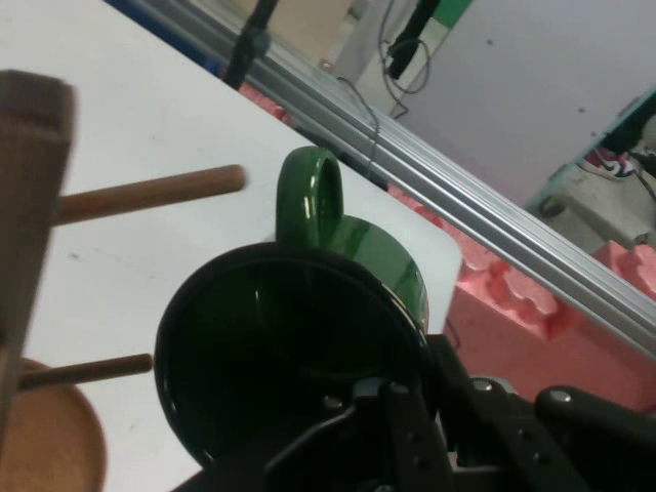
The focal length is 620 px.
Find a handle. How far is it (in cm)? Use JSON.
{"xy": [178, 189], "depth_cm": 20.1}
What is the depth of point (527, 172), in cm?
112.0
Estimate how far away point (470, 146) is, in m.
1.117
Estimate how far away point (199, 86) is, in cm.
70.5
